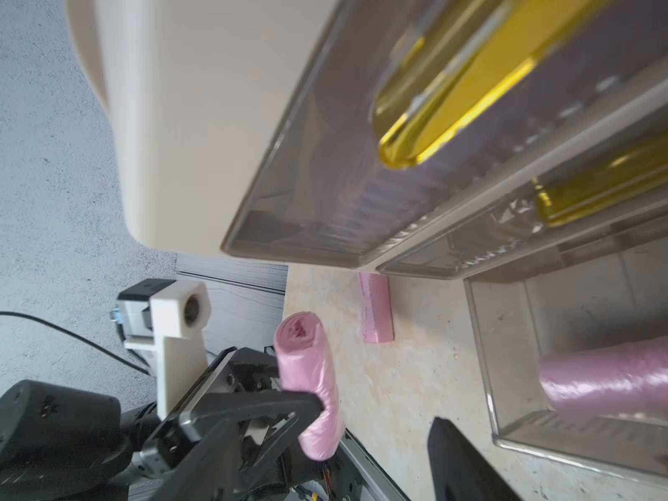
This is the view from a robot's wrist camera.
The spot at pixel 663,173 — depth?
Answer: around 7.8 centimetres
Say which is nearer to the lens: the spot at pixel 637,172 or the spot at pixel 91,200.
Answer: the spot at pixel 637,172
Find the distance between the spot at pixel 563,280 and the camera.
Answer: around 19.7 centimetres
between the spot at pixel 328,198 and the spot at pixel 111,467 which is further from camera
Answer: the spot at pixel 111,467
